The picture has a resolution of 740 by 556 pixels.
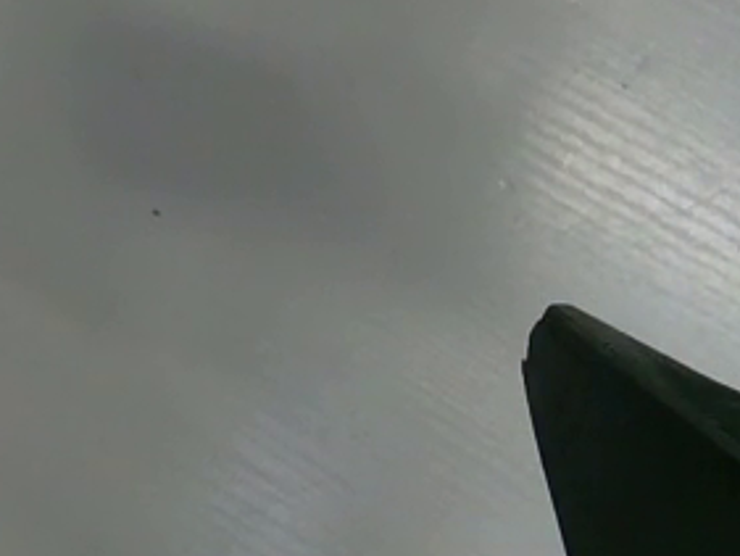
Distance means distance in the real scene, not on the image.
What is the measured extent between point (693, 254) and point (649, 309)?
1.9 centimetres

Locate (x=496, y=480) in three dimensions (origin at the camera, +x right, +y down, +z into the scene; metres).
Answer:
(0.034, 0.056, 0.307)

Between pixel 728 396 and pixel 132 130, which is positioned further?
pixel 132 130

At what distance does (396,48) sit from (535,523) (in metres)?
0.139

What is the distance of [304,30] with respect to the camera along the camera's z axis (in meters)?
0.277

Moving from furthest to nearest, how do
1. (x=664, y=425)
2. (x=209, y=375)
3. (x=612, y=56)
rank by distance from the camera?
(x=209, y=375), (x=612, y=56), (x=664, y=425)

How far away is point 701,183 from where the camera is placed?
28.3 cm

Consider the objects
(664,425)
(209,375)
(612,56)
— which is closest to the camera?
(664,425)

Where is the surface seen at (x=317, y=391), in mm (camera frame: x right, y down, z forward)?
(-16, 32, 303)

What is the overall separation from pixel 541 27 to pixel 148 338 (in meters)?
0.140

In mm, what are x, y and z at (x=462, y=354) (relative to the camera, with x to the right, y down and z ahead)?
(25, 21, 298)

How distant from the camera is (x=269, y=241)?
0.292m

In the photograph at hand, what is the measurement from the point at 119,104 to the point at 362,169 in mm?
71

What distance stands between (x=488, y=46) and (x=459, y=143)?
0.027 metres

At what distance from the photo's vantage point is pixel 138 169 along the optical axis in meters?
0.288

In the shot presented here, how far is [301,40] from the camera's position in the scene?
10.93 inches

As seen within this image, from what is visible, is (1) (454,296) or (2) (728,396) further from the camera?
(1) (454,296)

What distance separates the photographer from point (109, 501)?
31.5cm

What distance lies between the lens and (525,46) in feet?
0.904

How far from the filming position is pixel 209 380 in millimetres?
303

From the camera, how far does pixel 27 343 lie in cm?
30.4

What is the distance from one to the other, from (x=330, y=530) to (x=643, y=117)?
14.7cm

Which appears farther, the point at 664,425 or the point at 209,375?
the point at 209,375
